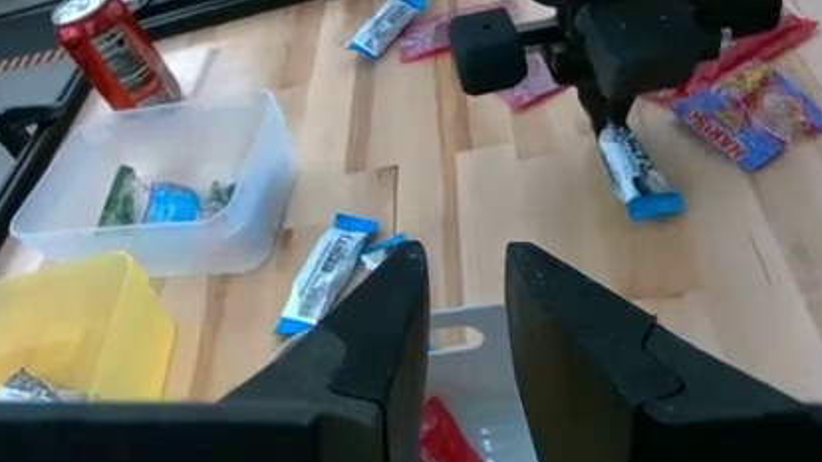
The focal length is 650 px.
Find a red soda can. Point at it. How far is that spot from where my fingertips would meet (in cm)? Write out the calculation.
Where the fingertips would meet: at (468, 269), depth ~ 11.0 cm
Red soda can: at (106, 40), depth ~ 55.7 cm
Forward = object depth - fingertip depth = 55.7 - 11.0 = 44.7 cm
Right of the fingertips ~ -27.3 cm
Down from the fingertips ~ -12.0 cm
Distance = sqrt(forward**2 + right**2 + down**2) = sqrt(44.7**2 + (-27.3)**2 + (-12.0)**2) = 53.7 cm
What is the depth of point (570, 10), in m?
0.348
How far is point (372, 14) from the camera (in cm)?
64.3
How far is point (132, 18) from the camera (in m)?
0.573
